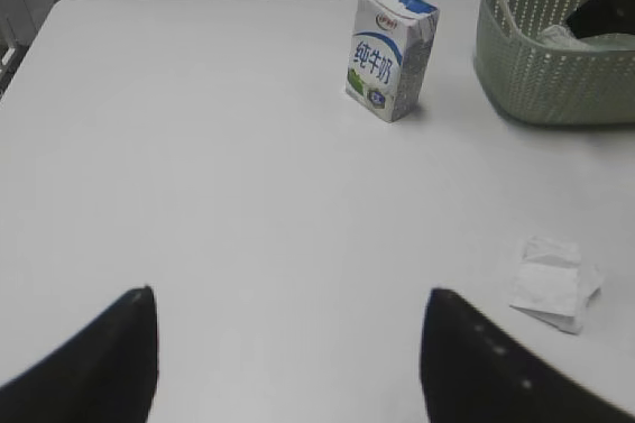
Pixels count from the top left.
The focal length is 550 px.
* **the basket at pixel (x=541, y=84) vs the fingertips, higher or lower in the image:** Higher.
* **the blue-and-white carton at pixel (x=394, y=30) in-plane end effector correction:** Right: 9.1 cm, then up: 3.1 cm.
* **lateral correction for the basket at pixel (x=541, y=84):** Right: 21.6 cm.
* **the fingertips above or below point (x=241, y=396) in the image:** Above.
